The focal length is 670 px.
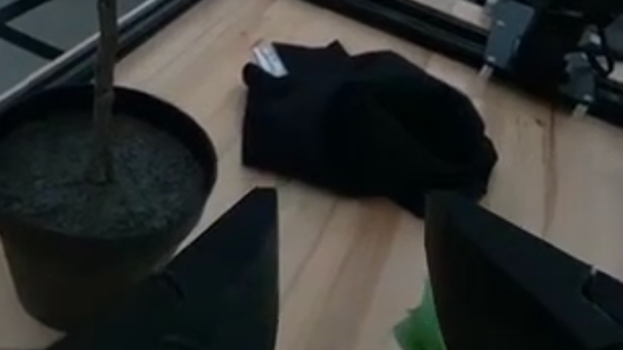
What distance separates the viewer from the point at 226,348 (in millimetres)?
67

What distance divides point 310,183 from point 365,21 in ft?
1.021

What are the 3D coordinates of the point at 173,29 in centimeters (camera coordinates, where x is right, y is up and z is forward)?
(-13.9, 14.6, 65.3)

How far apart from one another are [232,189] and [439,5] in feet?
1.513

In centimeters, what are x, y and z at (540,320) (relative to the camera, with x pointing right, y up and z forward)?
(2.3, -1.4, 6.9)

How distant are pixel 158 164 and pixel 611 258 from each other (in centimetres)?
38.5

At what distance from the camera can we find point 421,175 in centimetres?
52.4

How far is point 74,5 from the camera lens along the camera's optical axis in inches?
92.03

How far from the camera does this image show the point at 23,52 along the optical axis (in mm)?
2040

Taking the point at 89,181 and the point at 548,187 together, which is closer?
the point at 89,181

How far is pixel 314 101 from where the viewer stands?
0.530 m

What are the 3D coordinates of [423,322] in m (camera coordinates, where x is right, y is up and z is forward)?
(0.040, -0.053, 0.249)

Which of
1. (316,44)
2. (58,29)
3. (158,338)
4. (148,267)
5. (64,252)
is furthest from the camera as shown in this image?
(58,29)

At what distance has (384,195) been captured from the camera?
53.2cm

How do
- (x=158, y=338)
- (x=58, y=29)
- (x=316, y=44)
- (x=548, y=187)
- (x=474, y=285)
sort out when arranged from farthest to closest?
(x=58, y=29) → (x=316, y=44) → (x=548, y=187) → (x=474, y=285) → (x=158, y=338)

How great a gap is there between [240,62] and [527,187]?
11.39 inches

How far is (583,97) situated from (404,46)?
0.654 ft

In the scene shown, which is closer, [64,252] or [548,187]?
[64,252]

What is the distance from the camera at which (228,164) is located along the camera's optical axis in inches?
20.34

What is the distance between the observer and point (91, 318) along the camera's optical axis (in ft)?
1.184

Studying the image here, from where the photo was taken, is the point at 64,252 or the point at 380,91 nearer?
the point at 64,252

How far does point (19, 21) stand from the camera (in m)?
2.167

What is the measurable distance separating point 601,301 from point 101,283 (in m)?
0.295
